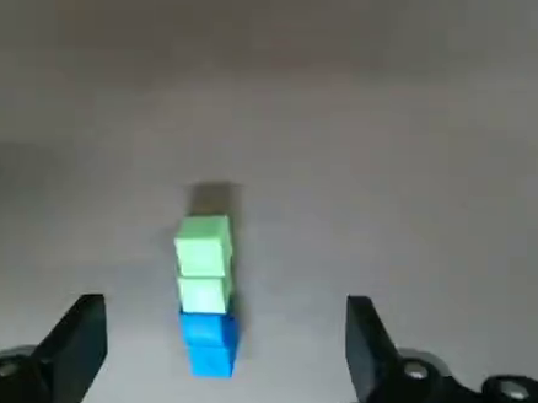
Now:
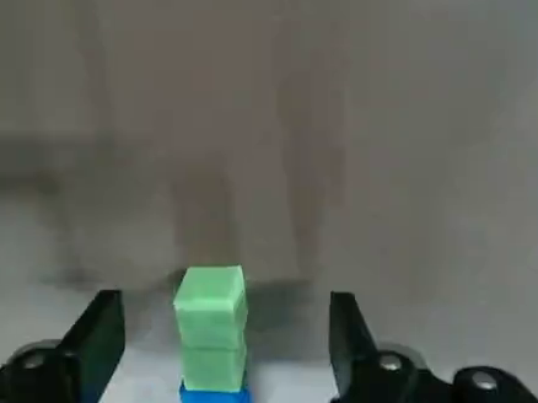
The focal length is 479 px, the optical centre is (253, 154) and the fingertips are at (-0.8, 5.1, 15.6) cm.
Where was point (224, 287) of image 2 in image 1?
[212, 230]
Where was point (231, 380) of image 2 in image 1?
[219, 303]
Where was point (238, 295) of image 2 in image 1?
[225, 235]
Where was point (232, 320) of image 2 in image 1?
[220, 253]
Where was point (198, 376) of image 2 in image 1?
[193, 300]
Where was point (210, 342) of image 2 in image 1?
[202, 272]
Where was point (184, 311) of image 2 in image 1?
[181, 248]
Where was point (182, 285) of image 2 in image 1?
[179, 229]
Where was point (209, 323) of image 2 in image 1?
[201, 257]
